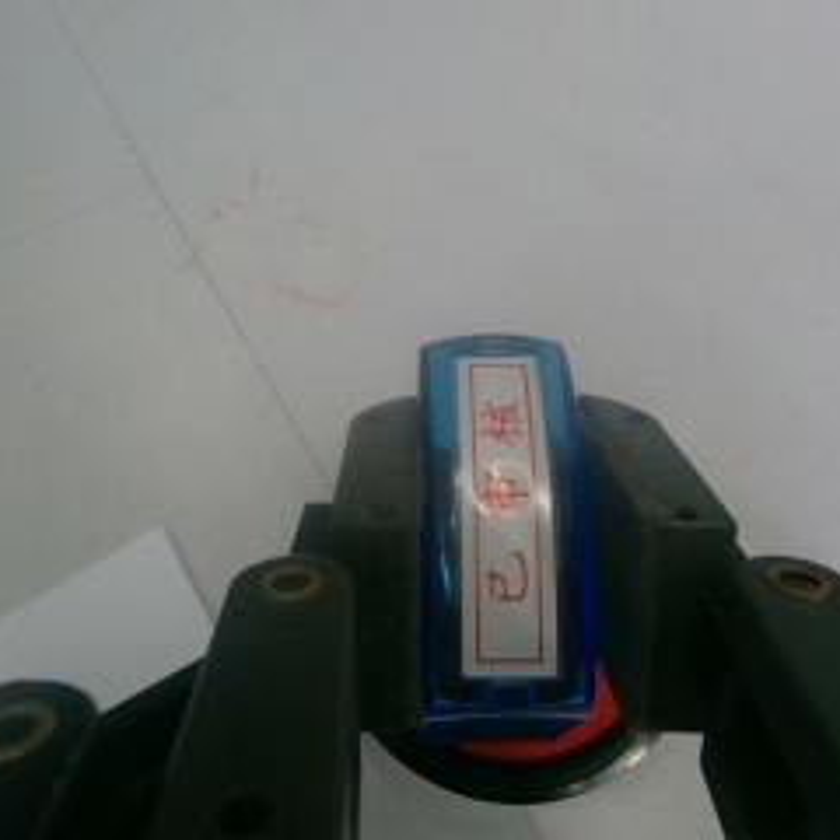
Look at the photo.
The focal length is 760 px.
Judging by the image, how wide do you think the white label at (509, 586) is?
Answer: 10 mm.
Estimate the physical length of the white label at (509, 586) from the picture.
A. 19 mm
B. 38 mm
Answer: B.
